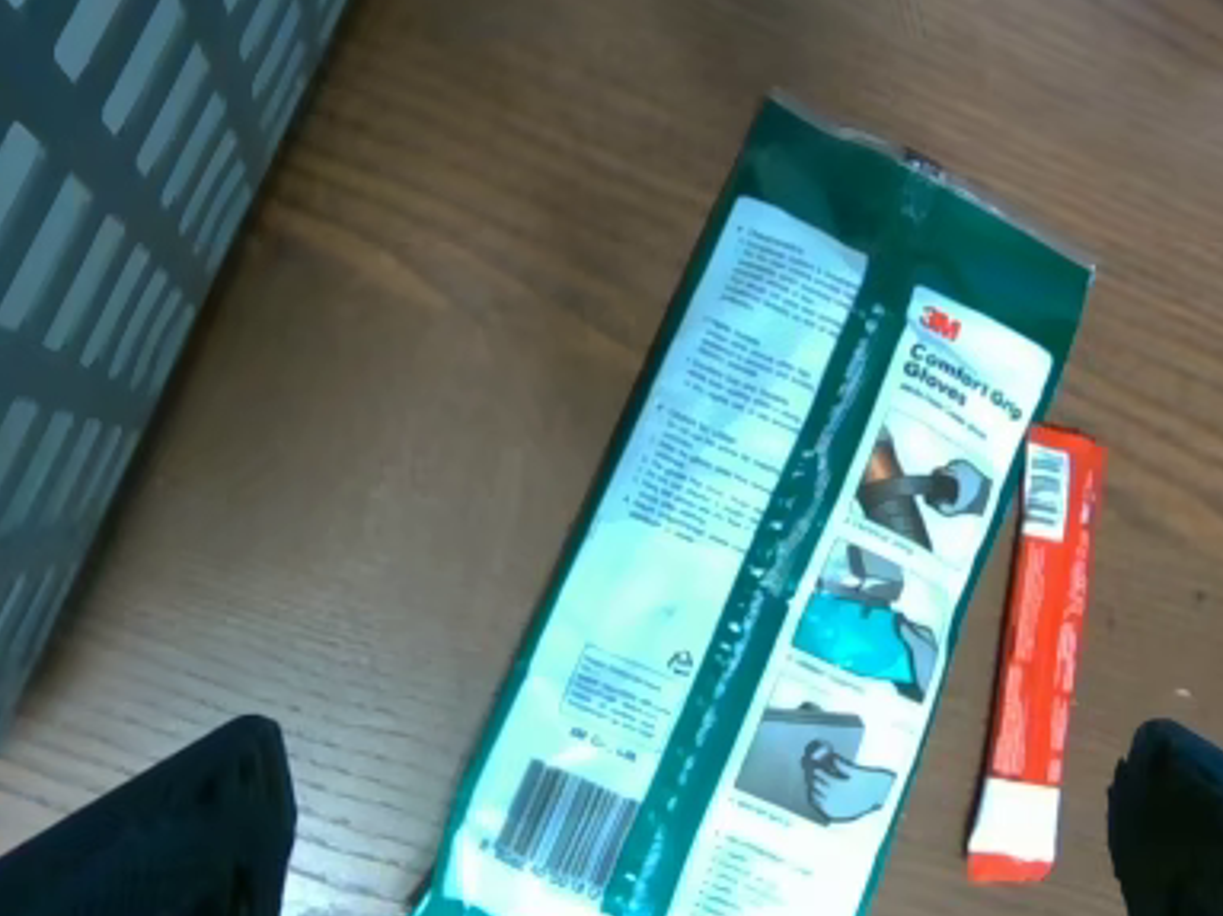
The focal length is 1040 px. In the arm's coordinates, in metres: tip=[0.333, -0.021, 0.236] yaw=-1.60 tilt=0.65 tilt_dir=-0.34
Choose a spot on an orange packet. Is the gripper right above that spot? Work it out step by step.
Orange packet: at (1064, 458)
Spot straight below the gripper: (516, 630)
Gap right in the picture ≈ 0.192 m
Gap up in the picture ≈ 0.061 m
Picture right, in the arm's axes = (cos(yaw), sin(yaw)) = (cos(-1.60), sin(-1.60)) = (-0.029, -1.000)
Picture up, in the arm's axes = (-sin(yaw), cos(yaw)) = (1.000, -0.029)
Move = gap right × picture right + gap up × picture up = 0.192 × (-0.029, -1.000) + 0.061 × (1.000, -0.029) = (0.055, -0.194) m
Goal = tip + move = (0.333, -0.021) + (0.055, -0.194) = (0.388, -0.215) m
Length of the move = √(0.055² + (-0.194)²) = 0.202 m
Lined up (within 0.02 m)? 0.202 ≥ 0.02, so no
